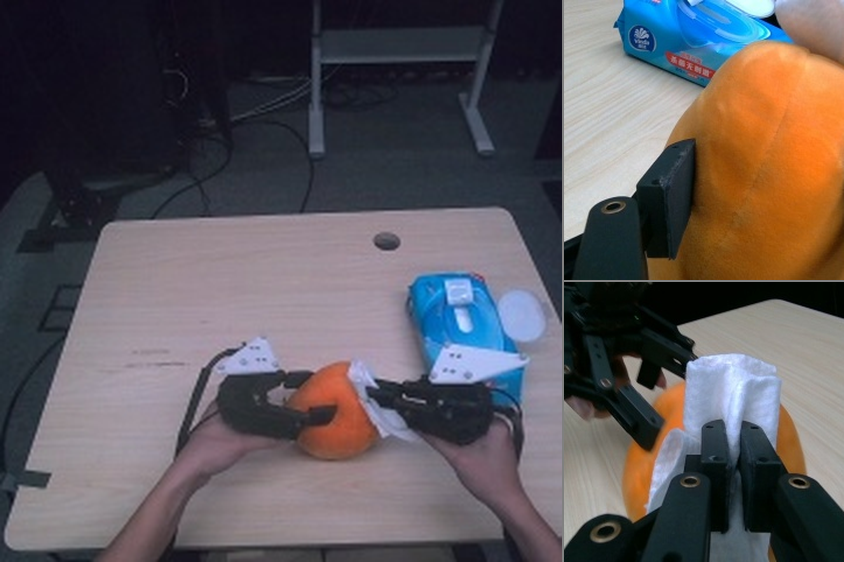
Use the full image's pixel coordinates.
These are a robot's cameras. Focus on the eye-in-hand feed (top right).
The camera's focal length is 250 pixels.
The depth of the orange plush ball near (773,175) is 7.7 centimetres.
Of the point at (716,105) and the pack near (691,41), the one in front from the camera's view is the point at (716,105).
The depth at the point at (587,181) is 19.4 centimetres.
